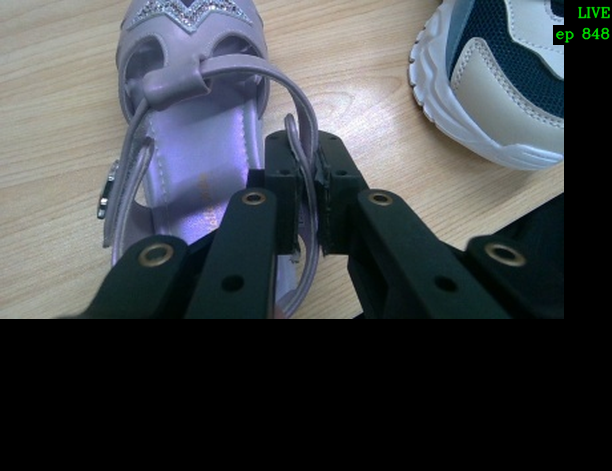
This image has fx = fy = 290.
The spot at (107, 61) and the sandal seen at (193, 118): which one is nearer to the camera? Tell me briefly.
Going with the sandal seen at (193, 118).
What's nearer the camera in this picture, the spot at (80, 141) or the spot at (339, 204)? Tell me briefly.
The spot at (339, 204), I think.
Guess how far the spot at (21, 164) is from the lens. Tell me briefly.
Roughly 12.8 centimetres.
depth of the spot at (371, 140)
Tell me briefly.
Roughly 15.9 centimetres from the viewpoint.
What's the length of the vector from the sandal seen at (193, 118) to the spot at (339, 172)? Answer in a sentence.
That's roughly 7.6 centimetres.
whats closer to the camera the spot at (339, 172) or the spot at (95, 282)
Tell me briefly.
The spot at (339, 172), I think.
